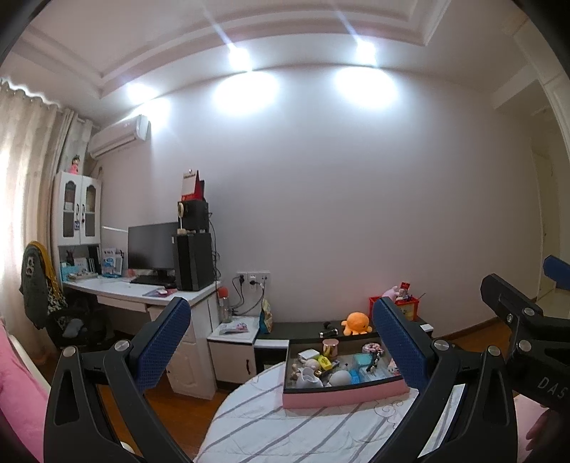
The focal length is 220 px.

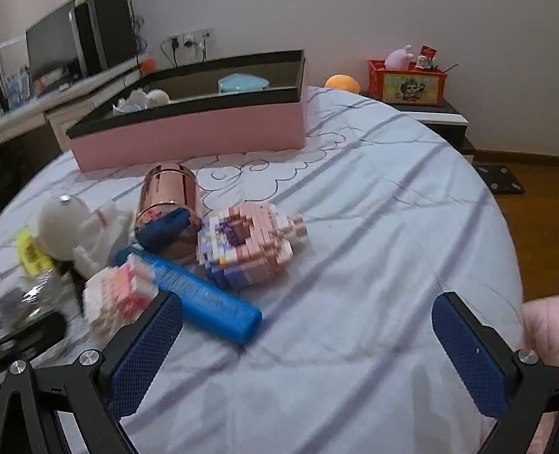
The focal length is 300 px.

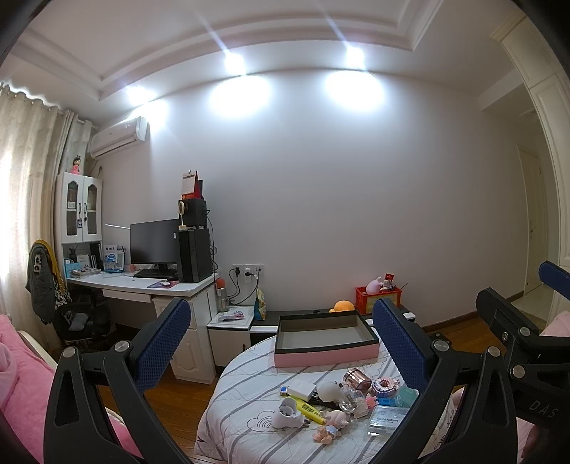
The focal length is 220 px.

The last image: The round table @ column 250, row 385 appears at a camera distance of 0.42 meters.
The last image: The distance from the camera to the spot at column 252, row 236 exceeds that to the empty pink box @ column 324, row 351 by 1.22 meters.
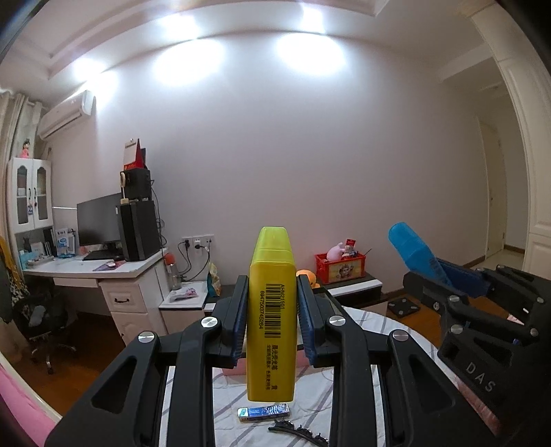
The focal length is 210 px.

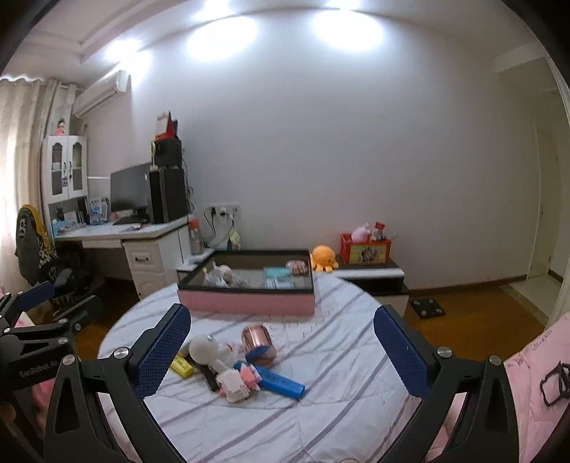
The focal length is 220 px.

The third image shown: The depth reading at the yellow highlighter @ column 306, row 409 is 0.32 meters.
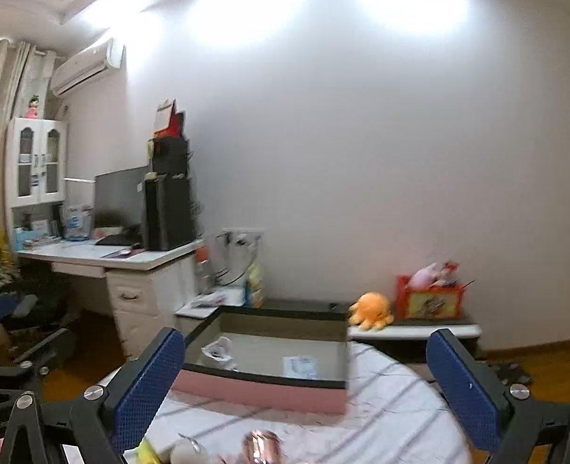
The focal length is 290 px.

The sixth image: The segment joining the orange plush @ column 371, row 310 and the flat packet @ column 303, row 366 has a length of 0.89 meters.
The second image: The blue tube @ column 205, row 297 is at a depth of 0.15 meters.
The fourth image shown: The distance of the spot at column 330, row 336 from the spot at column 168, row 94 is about 1.86 meters.
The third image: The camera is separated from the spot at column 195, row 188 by 1.49 meters.
